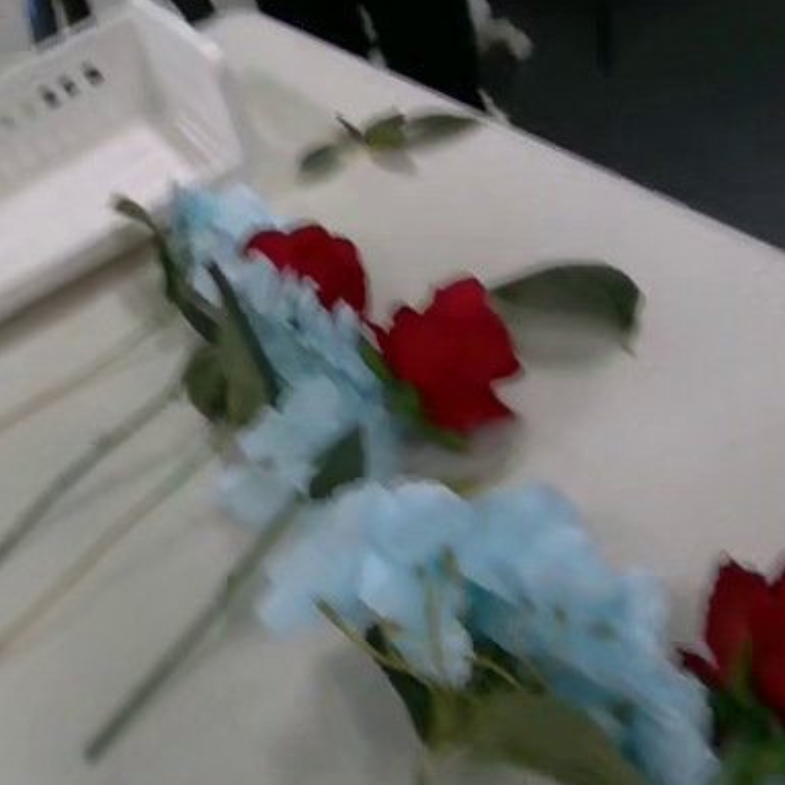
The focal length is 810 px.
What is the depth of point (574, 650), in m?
0.30
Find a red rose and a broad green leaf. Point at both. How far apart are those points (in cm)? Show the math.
Red rose: pixel (335, 269), depth ≈ 47.8 cm
Broad green leaf: pixel (601, 292), depth ≈ 47.9 cm
Difference across the image ≈ 15.9 cm
Depth difference = 47.9 - 47.8 = 0.1 cm
Total distance = √(difference across the image² + depth difference²) = √(15.9² + 0.1²) = 15.9 cm
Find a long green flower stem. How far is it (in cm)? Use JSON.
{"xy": [238, 579], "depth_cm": 44.3}
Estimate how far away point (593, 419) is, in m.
0.44
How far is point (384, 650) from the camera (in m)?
0.34
